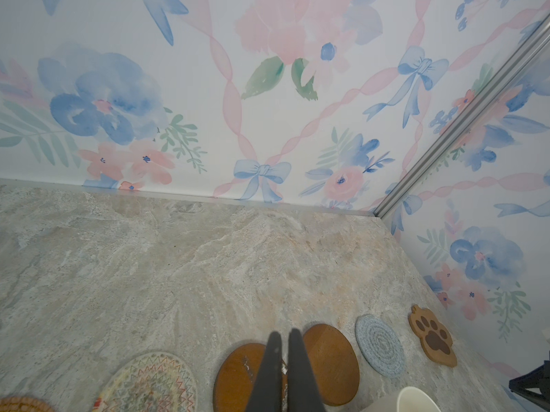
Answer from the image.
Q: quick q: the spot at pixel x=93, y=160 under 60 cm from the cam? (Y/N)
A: Y.
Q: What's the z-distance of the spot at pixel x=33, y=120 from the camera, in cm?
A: 35 cm.
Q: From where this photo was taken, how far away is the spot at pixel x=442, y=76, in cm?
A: 53 cm.
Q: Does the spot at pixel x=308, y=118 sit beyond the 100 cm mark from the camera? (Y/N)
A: N.
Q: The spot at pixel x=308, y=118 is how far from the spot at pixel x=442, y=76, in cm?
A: 34 cm.
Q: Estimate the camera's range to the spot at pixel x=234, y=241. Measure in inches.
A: 18 in.
